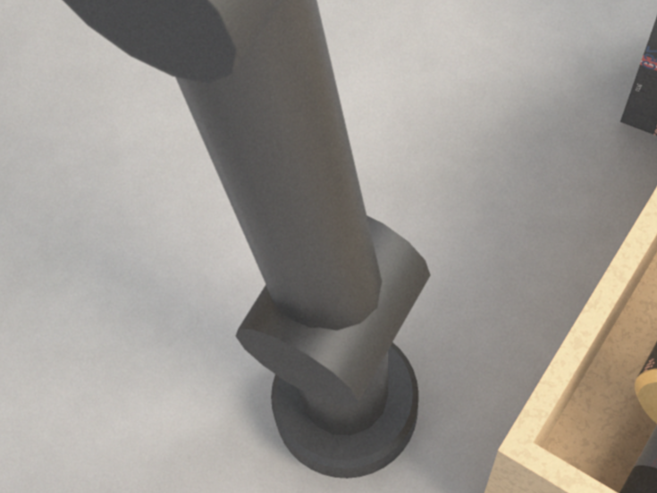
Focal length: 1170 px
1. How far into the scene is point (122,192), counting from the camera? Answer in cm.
84.5 centimeters
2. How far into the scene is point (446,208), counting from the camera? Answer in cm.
82.7 centimeters
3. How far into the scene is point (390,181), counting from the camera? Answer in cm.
83.8 centimeters
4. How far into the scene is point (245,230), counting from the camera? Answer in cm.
49.6 centimeters
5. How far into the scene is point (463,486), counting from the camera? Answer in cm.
74.6 centimeters
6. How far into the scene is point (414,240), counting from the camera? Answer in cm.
81.8 centimeters
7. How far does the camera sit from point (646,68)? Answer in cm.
78.0 centimeters
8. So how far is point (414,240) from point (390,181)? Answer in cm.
4.9 centimeters
